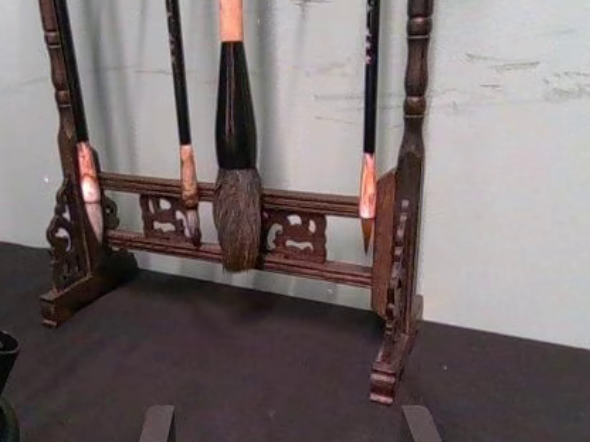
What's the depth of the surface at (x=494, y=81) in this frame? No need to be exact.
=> 34 cm
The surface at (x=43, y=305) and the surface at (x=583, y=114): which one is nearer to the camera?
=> the surface at (x=583, y=114)
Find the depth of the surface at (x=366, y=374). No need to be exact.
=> 35 cm
